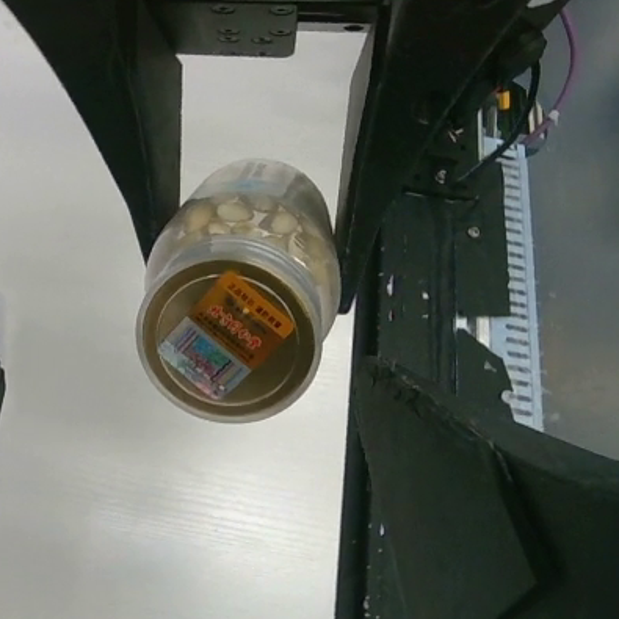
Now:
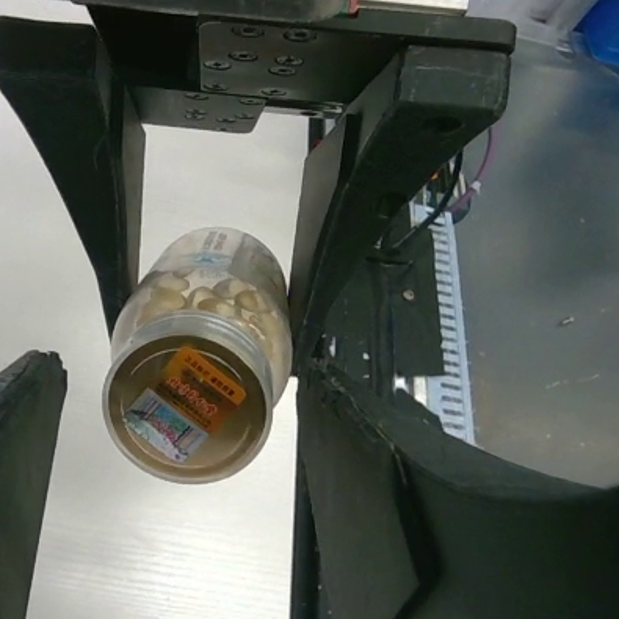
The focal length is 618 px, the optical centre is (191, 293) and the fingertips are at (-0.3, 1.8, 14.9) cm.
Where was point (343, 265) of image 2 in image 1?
[384, 180]
